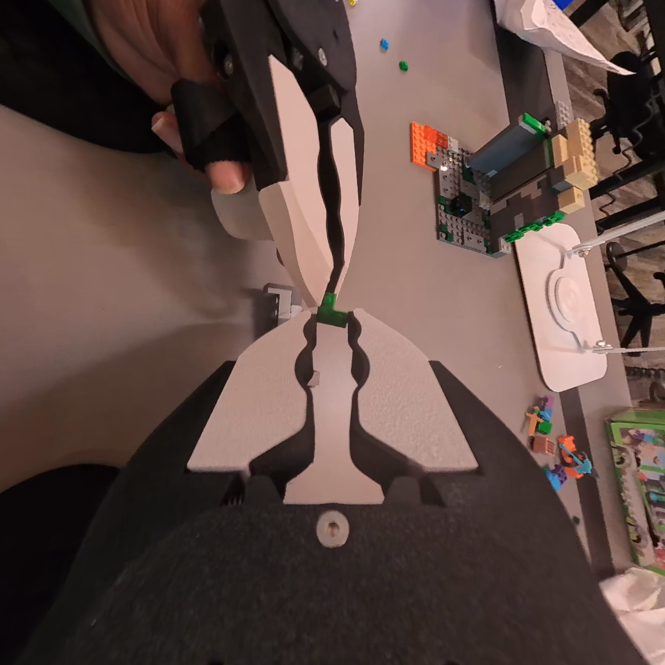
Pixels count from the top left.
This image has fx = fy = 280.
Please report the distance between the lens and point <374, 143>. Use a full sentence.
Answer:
Point <374, 143> appears at a camera distance of 0.277 m.
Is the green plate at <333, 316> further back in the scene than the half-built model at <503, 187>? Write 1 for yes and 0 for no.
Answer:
0
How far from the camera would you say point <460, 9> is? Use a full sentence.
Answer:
The depth of point <460, 9> is 0.382 m.
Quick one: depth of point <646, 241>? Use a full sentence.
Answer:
The camera sees point <646, 241> at a depth of 2.387 m.
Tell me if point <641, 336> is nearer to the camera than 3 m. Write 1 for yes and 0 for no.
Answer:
1
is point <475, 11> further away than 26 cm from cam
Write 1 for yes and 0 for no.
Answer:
1
